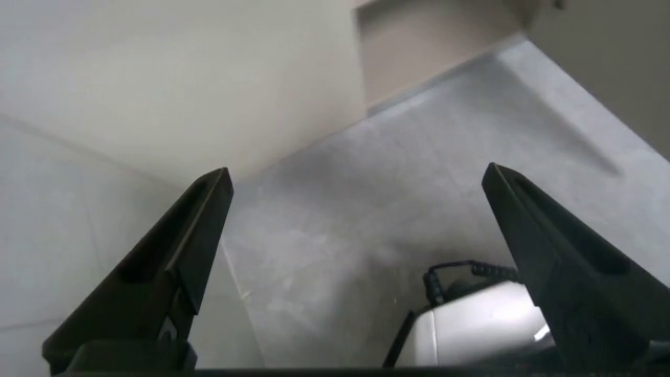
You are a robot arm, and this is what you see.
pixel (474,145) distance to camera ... 32.4 in
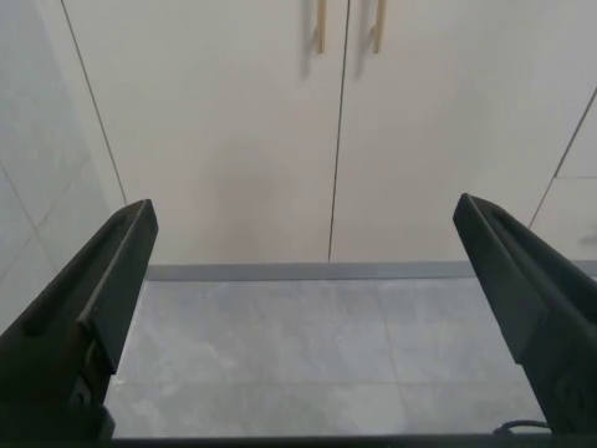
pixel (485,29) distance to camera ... 24.4 in
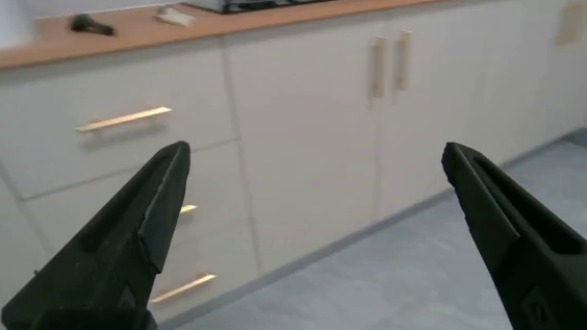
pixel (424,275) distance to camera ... 42.8 in
